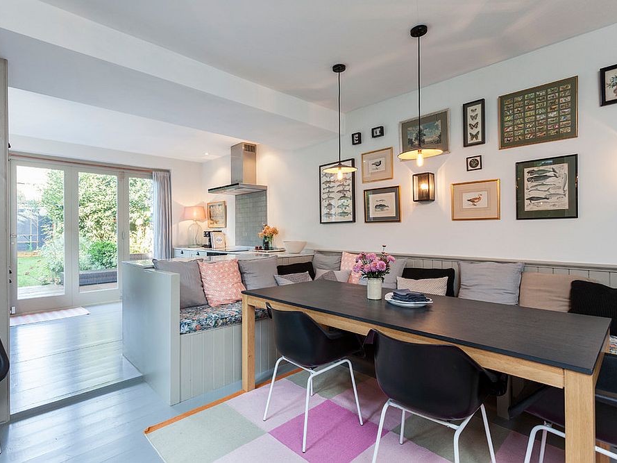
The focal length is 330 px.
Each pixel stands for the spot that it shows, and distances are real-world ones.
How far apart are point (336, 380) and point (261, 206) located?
335 cm

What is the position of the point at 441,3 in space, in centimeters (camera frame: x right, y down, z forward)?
(87, -149, 221)

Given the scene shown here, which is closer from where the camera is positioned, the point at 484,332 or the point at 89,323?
the point at 484,332

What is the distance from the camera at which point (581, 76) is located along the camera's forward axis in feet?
8.56

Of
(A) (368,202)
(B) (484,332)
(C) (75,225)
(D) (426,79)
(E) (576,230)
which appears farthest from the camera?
(C) (75,225)

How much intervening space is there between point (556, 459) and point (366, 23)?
287 centimetres

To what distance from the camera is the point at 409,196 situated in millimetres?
3611

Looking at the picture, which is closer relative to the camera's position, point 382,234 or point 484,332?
point 484,332

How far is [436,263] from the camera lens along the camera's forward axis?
3.29m

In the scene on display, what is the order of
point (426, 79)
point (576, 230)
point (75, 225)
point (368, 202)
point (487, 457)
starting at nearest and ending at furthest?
1. point (487, 457)
2. point (576, 230)
3. point (426, 79)
4. point (368, 202)
5. point (75, 225)

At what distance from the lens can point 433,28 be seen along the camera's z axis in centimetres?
247

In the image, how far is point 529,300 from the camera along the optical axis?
101 inches

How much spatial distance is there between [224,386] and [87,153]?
4.77 m

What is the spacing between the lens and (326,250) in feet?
14.4

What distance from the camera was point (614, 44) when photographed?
2.47m

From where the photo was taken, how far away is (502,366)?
51.5 inches

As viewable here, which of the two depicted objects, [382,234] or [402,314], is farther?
[382,234]

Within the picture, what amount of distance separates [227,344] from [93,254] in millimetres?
4191

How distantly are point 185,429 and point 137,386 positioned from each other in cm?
87

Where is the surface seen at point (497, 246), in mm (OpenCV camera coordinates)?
(1687, 129, 3029)

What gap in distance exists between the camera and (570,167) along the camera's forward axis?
2.66 meters

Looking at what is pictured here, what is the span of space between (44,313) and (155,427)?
4175 mm

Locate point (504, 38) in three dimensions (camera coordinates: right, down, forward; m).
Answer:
(1.51, -1.49, 2.62)
